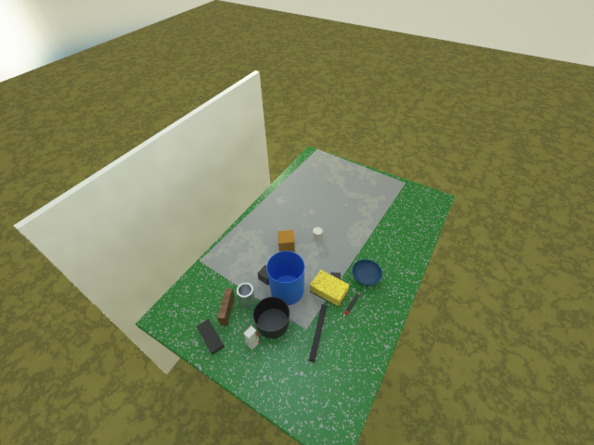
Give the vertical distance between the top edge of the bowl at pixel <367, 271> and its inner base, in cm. 2.1
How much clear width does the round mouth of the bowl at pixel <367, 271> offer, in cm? 8.2
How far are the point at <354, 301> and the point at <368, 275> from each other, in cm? 10.0
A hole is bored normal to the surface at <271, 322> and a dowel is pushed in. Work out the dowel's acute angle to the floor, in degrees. 90
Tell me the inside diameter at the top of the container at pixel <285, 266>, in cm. 9.5
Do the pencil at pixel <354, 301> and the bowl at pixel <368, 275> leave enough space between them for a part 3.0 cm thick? nope
